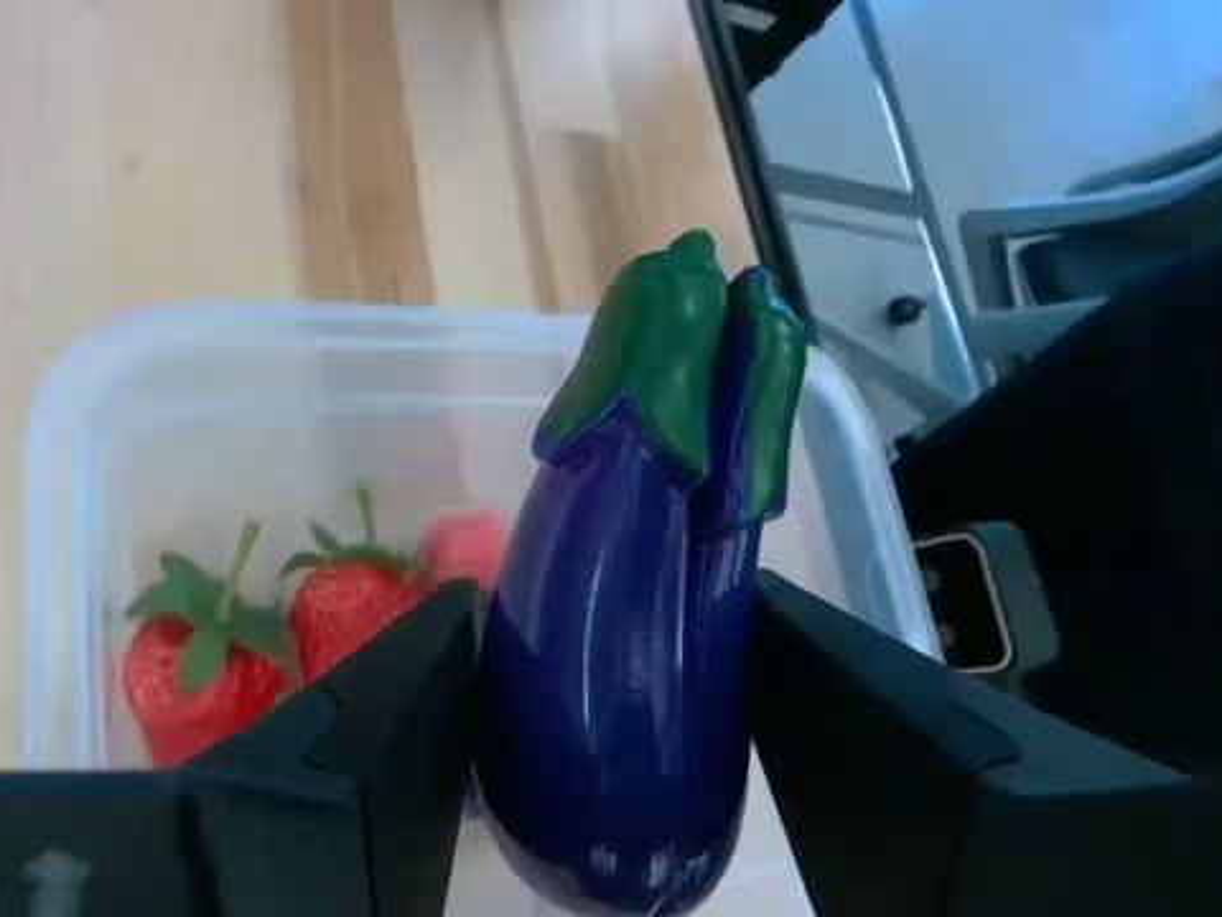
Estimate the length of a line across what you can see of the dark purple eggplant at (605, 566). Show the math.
Physical span ≈ 2.7 cm
Edge pixels: (508, 554), (755, 587)
Span in the image = √((755 - 508)² + (587 - 554)²) = 249 px
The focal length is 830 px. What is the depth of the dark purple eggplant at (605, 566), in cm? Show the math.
Distance from the camera = focal length × physical span / span in the image = 830 × 2.7 / 249 = 9.0 cm
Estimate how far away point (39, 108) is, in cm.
21.6
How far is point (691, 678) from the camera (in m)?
0.09
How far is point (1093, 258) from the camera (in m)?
1.08
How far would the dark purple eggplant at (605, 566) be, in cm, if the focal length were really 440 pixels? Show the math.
Distance from the camera = focal length × physical span / span in the image = 440 × 2.7 / 249 = 4.8 cm
